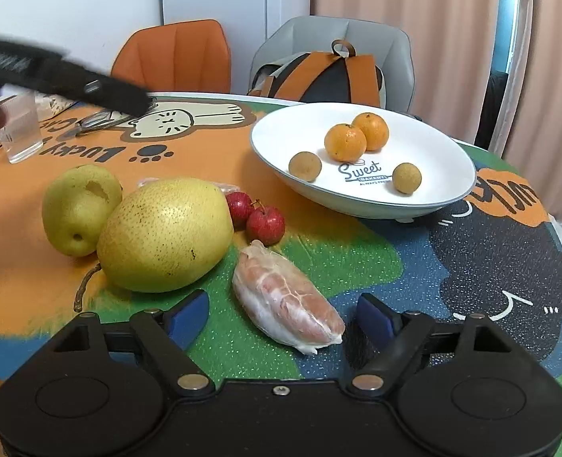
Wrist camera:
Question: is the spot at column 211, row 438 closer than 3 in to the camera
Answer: yes

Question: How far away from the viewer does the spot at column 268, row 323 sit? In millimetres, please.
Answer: 139 mm

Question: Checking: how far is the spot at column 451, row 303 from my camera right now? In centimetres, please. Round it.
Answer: 16 cm

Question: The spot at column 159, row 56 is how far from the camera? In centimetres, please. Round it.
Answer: 93 cm

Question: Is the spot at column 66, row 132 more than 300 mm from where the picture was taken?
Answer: yes

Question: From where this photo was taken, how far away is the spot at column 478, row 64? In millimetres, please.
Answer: 997 mm

